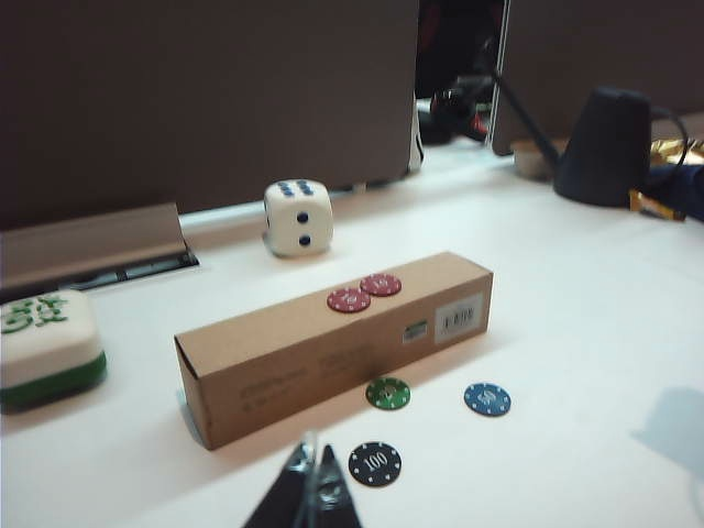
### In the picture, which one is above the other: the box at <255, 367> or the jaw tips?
the box at <255, 367>

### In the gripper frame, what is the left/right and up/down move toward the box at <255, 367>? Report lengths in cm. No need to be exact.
7 cm to the left / 17 cm down

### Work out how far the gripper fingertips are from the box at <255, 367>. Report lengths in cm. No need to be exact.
roughly 29 cm

